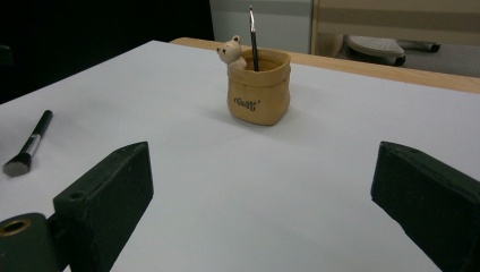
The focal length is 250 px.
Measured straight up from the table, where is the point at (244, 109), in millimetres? 24
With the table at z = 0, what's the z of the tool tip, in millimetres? 119
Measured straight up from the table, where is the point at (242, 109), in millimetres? 23
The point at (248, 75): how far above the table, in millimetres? 71
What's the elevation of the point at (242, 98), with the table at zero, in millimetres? 40
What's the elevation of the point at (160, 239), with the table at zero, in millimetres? 0
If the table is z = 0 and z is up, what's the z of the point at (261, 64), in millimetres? 56
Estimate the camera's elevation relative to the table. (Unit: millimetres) 195
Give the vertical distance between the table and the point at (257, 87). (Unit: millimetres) 58
